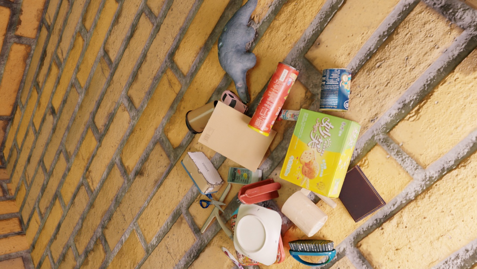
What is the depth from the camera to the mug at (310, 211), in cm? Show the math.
Edge pixels: (293, 193), (325, 223)
Physical span across the line of sight ≈ 12.3 cm
Span in pixels = √((325 − 293)² + (223 − 193)²) = 44 px
Focal length ≈ 340 px
Depth = focal length × physical span ÷ span in pixels = 340 × 12.3 ÷ 44 = 95.0 cm
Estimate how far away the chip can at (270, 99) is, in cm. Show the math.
Edge pixels: (290, 65), (257, 132)
Physical span across the line of sight ≈ 22.1 cm
Span in pixels = √((290 − 257)² + (132 − 65)²) = 75 px
Depth = focal length × physical span ÷ span in pixels = 340 × 22.1 ÷ 75 = 100.2 cm
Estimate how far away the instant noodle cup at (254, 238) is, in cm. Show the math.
Edge pixels: (254, 204), (254, 264)
Physical span across the line of sight ≈ 18.9 cm
Span in pixels = 264 − 204 = 60 px
Depth = focal length × physical span ÷ span in pixels = 340 × 18.9 ÷ 60 = 107.1 cm
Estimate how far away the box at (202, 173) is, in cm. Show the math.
Edge pixels: (188, 151), (215, 192)
Physical span across the line of sight ≈ 17.7 cm
Span in pixels = √((215 − 188)² + (192 − 151)²) = 49 px
Depth = focal length × physical span ÷ span in pixels = 340 × 17.7 ÷ 49 = 122.8 cm
